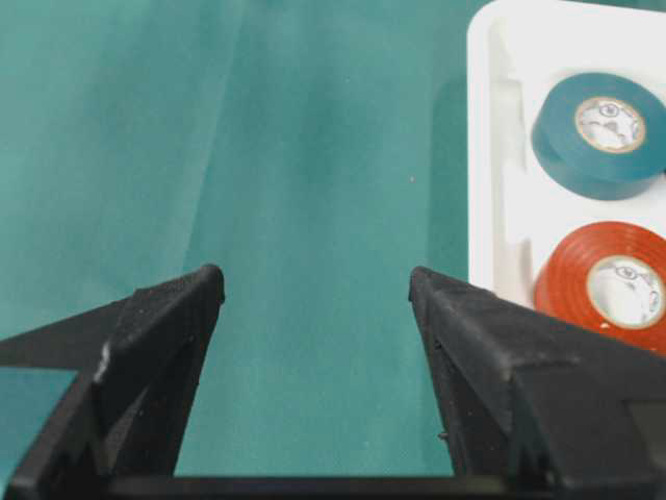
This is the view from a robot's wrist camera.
**Question:** Judge whether the point at (386, 414) lies more than 67 centimetres away from the camera.
**Answer:** Nope

**Question:** Could you check if the point at (623, 284) is closer to the camera than 10 centimetres?
**Answer:** Nope

**Question:** What's the depth of the point at (488, 328) in this frame?
**Answer:** Approx. 10.7 centimetres

**Question:** So how far is the point at (488, 328) from the point at (288, 329)?
**Answer:** Approx. 21.6 centimetres

**Question:** What's the z-distance of the point at (288, 329) from the camera?
**Answer:** Approx. 31.7 centimetres

